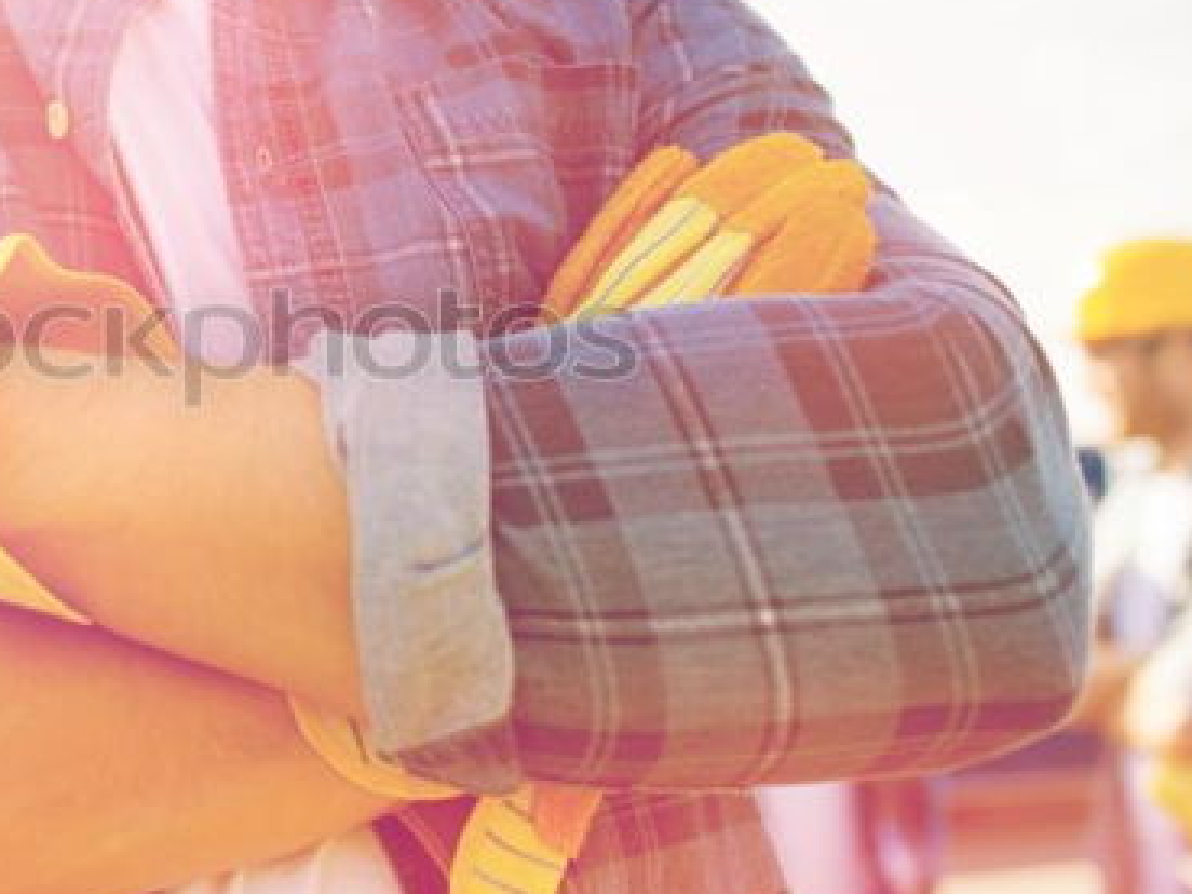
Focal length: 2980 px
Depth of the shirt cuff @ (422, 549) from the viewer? 0.890m
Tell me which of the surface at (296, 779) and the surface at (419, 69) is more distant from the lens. The surface at (419, 69)
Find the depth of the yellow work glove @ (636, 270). 1.018m
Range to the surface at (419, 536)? 0.891m
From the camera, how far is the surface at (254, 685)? 0.942m
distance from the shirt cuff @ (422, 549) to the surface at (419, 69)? 0.260m
